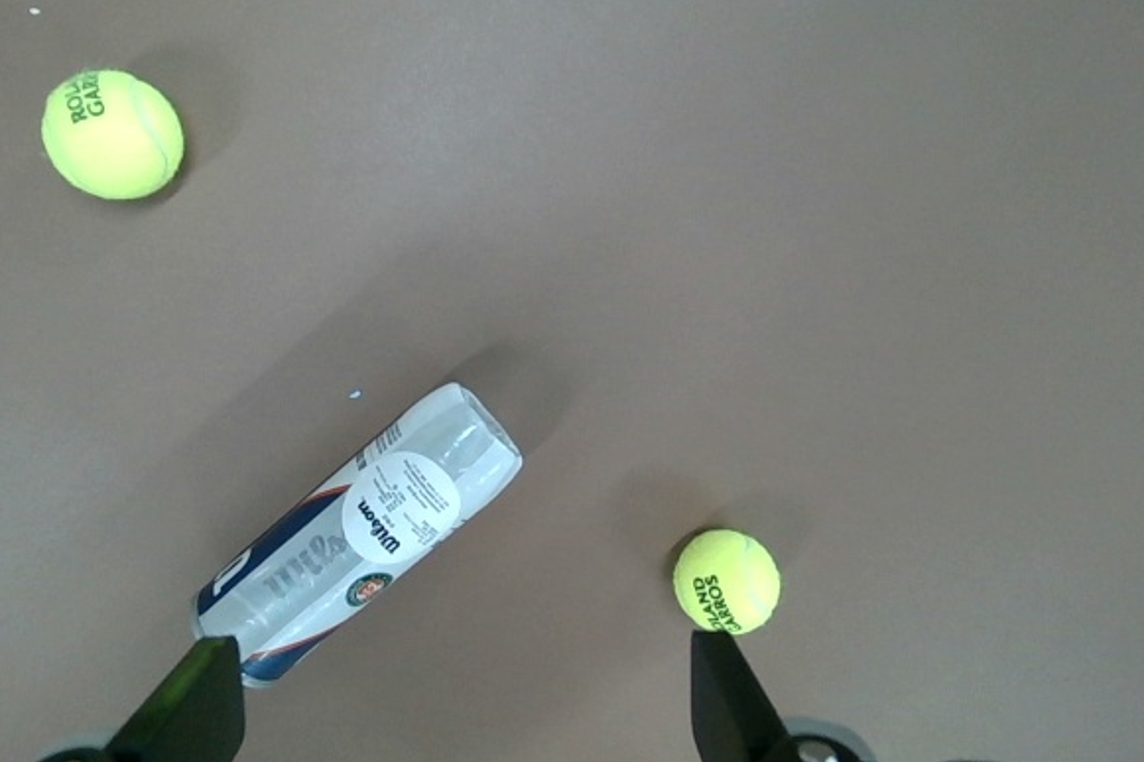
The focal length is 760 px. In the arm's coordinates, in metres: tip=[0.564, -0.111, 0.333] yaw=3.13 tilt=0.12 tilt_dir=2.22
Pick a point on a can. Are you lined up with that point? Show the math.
Can: at (442, 463)
Spot straight below the gripper: (458, 355)
Offset right in the picture ≈ -0.011 m
Offset up in the picture ≈ -0.050 m
Picture right, in the arm's axes = (cos(yaw), sin(yaw)) = (cos(3.13), sin(3.13)) = (-1.000, 0.012)
Picture up, in the arm's axes = (-sin(yaw), cos(yaw)) = (-0.012, -1.000)
Move = offset right × picture right + offset up × picture up = -0.011 × (-1.000, 0.012) + (-0.050) × (-0.012, -1.000) = (0.012, 0.050) m
New position = tip + move = (0.564, -0.111) + (0.012, 0.050) = (0.576, -0.061) m
Distance to move = √(0.012² + 0.050²) = 0.051 m
Lined up (within 0.02 m)? 0.051 ≥ 0.02, so no
